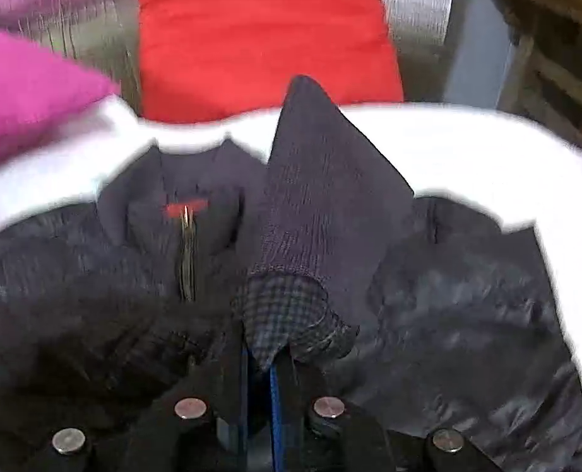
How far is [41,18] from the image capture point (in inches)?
21.74

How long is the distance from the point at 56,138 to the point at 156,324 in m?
0.244

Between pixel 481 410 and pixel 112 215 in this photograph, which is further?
pixel 112 215

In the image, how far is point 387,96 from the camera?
0.569m

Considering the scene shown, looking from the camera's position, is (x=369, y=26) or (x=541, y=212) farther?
(x=369, y=26)

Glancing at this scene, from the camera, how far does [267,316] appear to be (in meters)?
0.104

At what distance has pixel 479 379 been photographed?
211mm

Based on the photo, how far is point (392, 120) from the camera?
1.581 ft

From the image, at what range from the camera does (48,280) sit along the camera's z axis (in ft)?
0.859

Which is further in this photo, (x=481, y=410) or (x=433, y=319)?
(x=433, y=319)

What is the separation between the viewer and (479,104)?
86.9 cm

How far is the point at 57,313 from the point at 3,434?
0.101 meters

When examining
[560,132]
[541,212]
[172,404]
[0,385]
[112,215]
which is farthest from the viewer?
[560,132]

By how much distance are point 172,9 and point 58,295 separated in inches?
18.50

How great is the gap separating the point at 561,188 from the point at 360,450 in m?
0.486

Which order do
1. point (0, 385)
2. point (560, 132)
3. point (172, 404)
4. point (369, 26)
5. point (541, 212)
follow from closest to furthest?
point (172, 404) < point (0, 385) < point (541, 212) < point (369, 26) < point (560, 132)

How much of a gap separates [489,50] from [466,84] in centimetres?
10.5

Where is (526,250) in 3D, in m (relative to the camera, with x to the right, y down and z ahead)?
(0.198, 0.012, 0.283)

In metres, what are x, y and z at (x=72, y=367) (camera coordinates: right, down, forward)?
(-0.139, 0.087, 0.212)

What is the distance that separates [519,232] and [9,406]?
41.6 centimetres

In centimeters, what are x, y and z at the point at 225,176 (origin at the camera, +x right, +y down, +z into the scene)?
(-6.1, -5.5, 35.2)

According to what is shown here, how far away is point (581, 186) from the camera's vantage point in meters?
0.410

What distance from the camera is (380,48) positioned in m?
0.555
